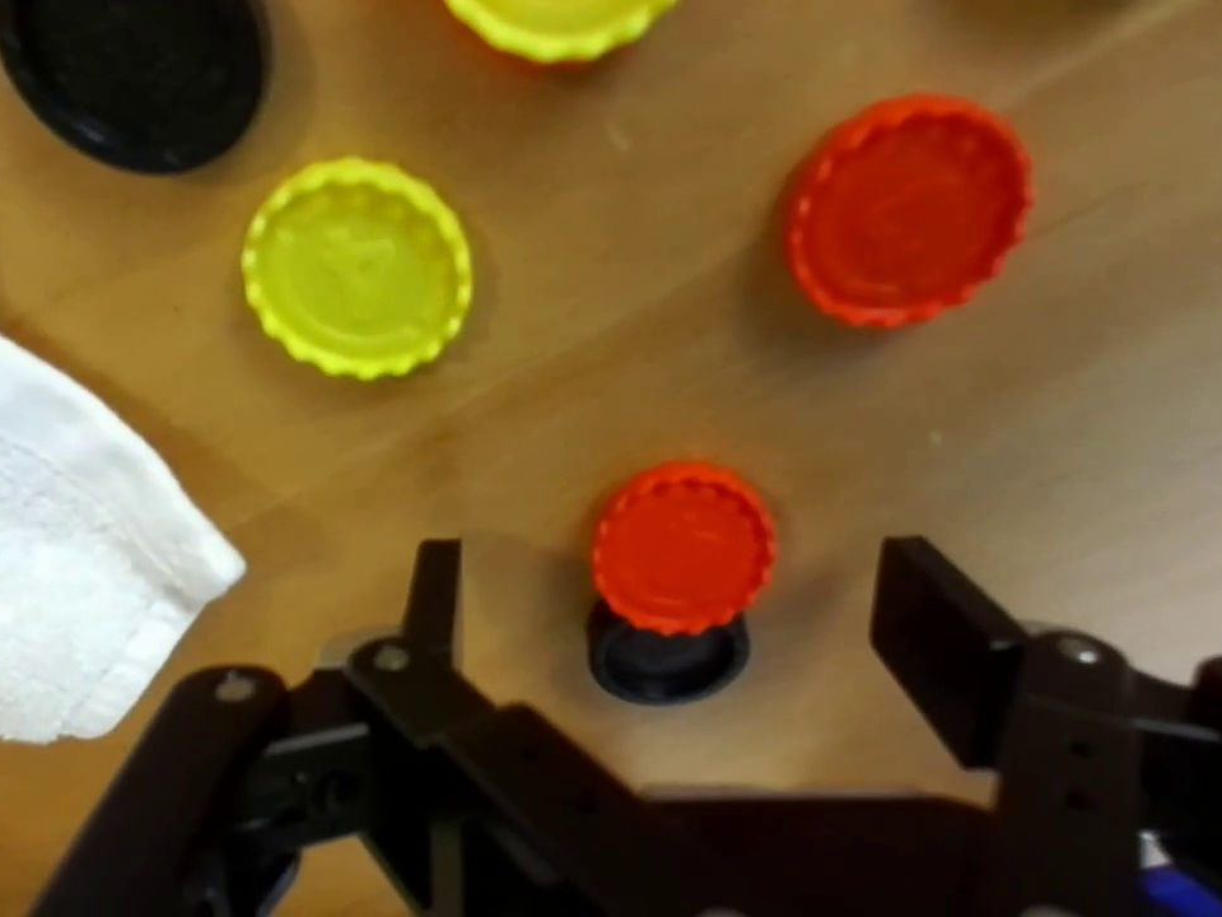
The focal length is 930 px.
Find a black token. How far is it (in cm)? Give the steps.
Location: (138, 71)
Endpoints: (17, 86), (264, 86)
Apparent span = 264 - 17 = 247 px
Actual span ≈ 3.0 cm
Depth = focal length × actual span / apparent span = 930 × 3.0 / 247 = 11.3 cm
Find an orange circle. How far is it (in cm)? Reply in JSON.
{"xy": [913, 199], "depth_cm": 12.6}
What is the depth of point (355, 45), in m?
0.117
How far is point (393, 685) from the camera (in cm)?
11.3
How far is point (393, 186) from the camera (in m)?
0.125
